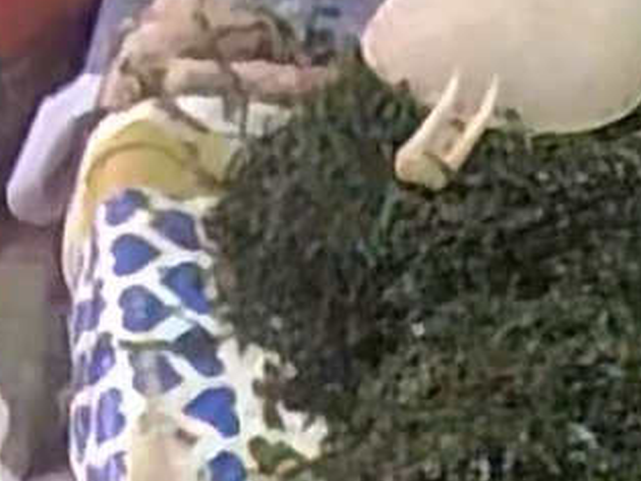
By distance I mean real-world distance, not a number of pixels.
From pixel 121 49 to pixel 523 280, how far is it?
328 millimetres

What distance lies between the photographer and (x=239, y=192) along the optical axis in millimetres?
901

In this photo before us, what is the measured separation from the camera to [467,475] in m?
0.697

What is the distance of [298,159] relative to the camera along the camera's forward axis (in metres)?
0.894

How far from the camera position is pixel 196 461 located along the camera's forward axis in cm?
75.0

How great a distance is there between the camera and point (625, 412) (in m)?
0.709

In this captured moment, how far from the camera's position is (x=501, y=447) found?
0.694 metres

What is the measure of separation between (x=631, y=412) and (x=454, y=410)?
0.281 ft

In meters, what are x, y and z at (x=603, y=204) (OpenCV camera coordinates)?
(0.164, -0.020, 0.884)

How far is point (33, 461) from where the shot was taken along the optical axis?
4.736ft

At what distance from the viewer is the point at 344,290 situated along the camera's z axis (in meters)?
0.846

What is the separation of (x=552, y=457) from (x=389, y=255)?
193mm

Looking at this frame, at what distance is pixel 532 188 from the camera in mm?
886

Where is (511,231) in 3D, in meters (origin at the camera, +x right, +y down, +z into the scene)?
(0.108, -0.005, 0.859)

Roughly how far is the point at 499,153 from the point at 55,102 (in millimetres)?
321

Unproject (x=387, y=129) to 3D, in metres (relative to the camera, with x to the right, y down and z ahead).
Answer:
(0.040, -0.067, 0.901)

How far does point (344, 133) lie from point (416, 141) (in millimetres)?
43
